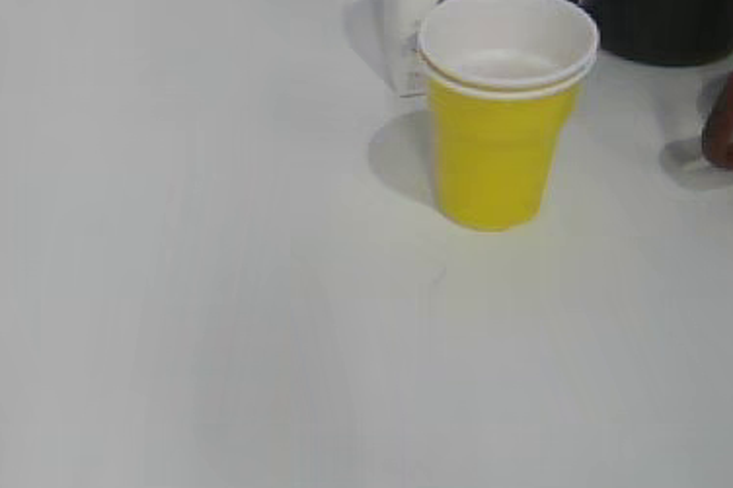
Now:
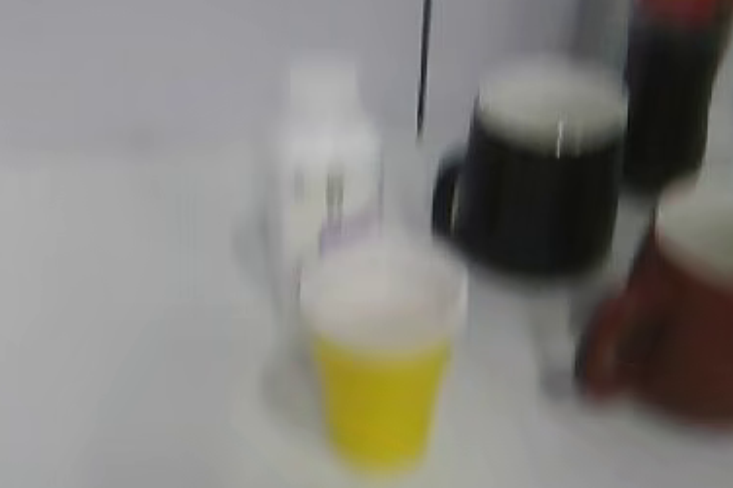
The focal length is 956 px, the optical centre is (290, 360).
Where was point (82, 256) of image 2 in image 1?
[191, 30]
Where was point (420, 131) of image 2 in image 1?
out of view
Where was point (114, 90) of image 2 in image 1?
out of view
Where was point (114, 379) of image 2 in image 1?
[221, 144]
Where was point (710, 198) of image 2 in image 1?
out of view
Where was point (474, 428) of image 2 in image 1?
[589, 198]
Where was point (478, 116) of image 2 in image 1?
out of view
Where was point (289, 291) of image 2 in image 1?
[402, 61]
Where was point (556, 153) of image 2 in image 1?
out of view
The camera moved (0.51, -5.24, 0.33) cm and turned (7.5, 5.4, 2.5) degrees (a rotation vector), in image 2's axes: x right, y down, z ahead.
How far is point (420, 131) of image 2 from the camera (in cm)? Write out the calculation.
Same point in image 1: out of view, so can't triangulate
Estimated depth ≈ 68.1 cm
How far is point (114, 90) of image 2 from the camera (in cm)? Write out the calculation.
Same point in image 1: out of view, so can't triangulate
Estimated depth ≈ 64.5 cm
